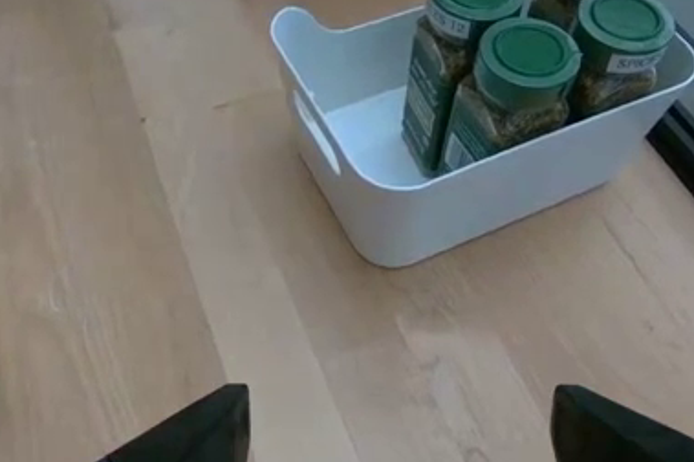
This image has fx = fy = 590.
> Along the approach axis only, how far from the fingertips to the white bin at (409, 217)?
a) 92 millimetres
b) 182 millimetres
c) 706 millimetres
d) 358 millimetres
b) 182 millimetres
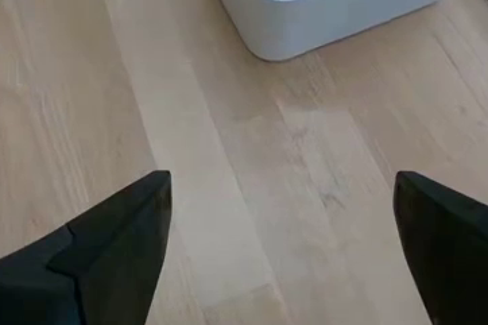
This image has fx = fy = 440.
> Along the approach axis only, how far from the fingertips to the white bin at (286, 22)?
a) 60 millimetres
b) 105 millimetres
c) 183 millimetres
c) 183 millimetres
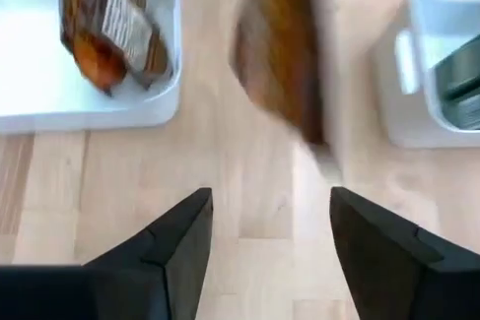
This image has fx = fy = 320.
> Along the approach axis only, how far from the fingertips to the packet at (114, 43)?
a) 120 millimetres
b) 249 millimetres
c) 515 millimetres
a) 120 millimetres
